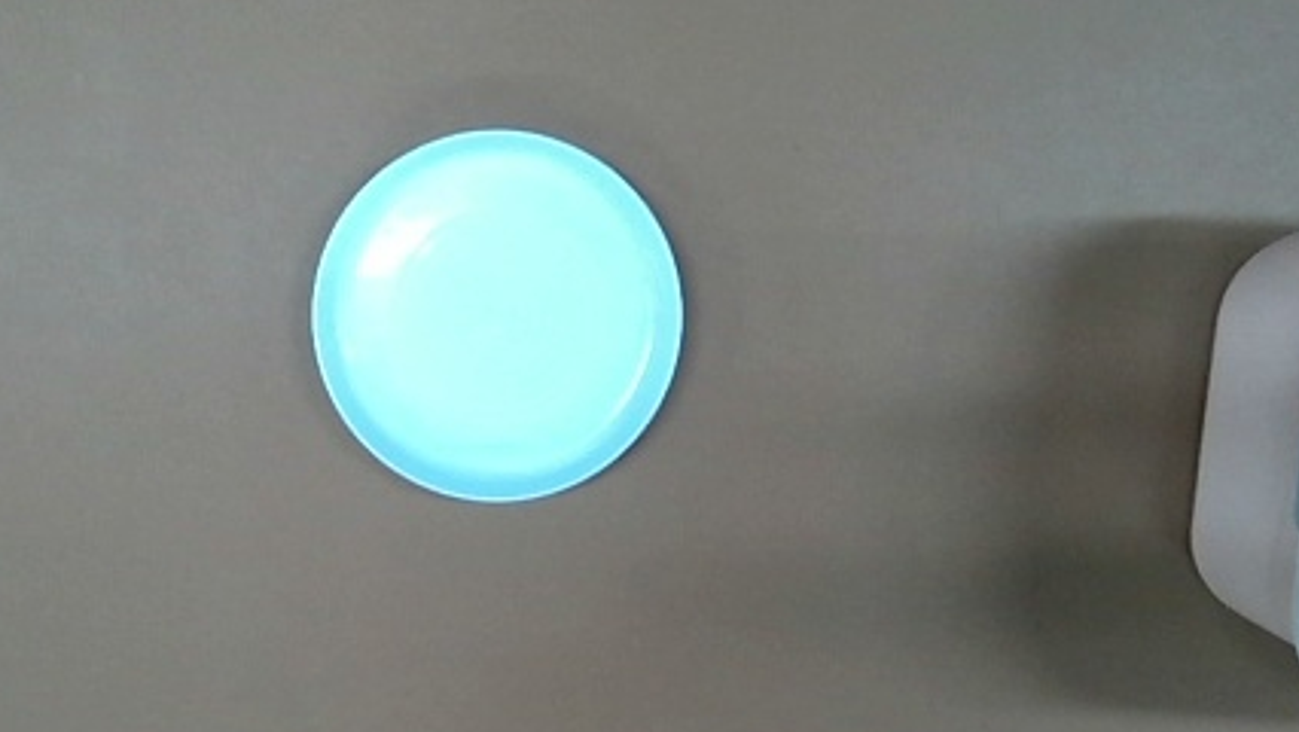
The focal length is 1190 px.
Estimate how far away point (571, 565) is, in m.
0.624
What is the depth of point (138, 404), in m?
0.622
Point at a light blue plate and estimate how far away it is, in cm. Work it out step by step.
Location: (498, 315)
Opposite edges: (498, 132), (498, 501)
Size in the image = 501 − 132 = 369 px
True size ≈ 18.5 cm
Depth = focal length × true size / size in the image = 1190 × 18.5 / 369 = 59.7 cm
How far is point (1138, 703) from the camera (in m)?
0.623
